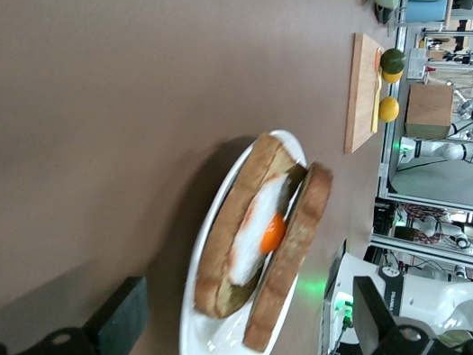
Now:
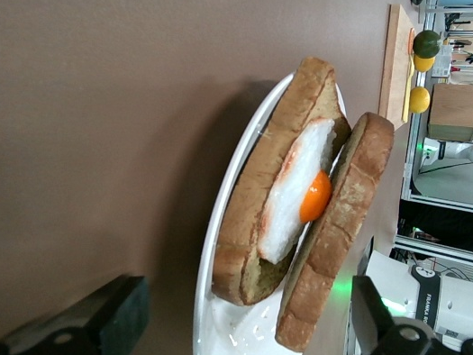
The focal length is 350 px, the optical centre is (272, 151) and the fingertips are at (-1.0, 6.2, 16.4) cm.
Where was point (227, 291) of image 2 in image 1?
[205, 310]
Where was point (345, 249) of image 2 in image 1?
[293, 275]
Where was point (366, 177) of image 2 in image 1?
[309, 221]
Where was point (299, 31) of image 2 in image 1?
[264, 88]
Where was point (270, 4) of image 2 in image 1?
[238, 78]
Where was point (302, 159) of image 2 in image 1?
[259, 210]
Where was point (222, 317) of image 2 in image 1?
[202, 328]
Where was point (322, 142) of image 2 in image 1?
[277, 192]
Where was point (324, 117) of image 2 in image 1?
[277, 174]
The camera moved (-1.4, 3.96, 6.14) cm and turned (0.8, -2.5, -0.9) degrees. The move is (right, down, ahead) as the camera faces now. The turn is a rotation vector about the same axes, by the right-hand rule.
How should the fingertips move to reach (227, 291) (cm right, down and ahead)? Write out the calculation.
Match in image 1: (205, 310)
Lens distortion: small
Corrected for the turn = (205, 310) rotated by (-0.8, 2.5, 0.9) degrees = (218, 314)
Shift in y = 314 - 291 = 23 px
Pixels from centre = 314 - 151 = 163 px
Depth = (focal length * move down - pixels from centre * move ahead) / shift = (350 * 3.96 - 163 * 6.14) / 23 = (1386 - 1000.82) / 23 = 385.18 / 23 = 16.7 cm
Right of the camera = (x - centre x) * depth / focal length = (227 - 272) * 16.7 / 350 = -2.1 cm
Down from the camera = (y - centre y) * depth / focal length = (291 - 151) * 16.7 / 350 = 6.7 cm
Offset = (right, down, depth) - fingertips = (-2.1, 6.7, 16.7) - (-1.0, 6.2, 16.4) = (-1.1, 0.5, 0.3) cm
Is that point where the fingertips would close? maybe
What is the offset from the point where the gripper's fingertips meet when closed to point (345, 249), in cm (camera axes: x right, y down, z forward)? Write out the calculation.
Match in image 1: (293, 275)
Lens distortion: small
Corrected for the turn = (293, 275) rotated by (-0.8, 2.5, 0.9) degrees = (307, 281)
Shift in x = 307 - 345 = -38 px
Pixels from centre = 307 - 272 = 35 px
Depth = (focal length * move right - pixels from centre * move ahead) / shift = (350 * (-1.4) - 35 * 6.14) / (-38) = (-490 - 214.9) / (-38) = -704.9 / (-38) = 18.6 cm
Right of the camera = (x - centre x) * depth / focal length = (345 - 272) * 18.6 / 350 = 3.9 cm
Down from the camera = (y - centre y) * depth / focal length = (249 - 151) * 18.6 / 350 = 5.2 cm
Offset = (right, down, depth) - fingertips = (3.9, 5.2, 18.6) - (-1.0, 6.2, 16.4) = (4.9, -1.0, 2.2) cm
Is that point where the fingertips would close? no
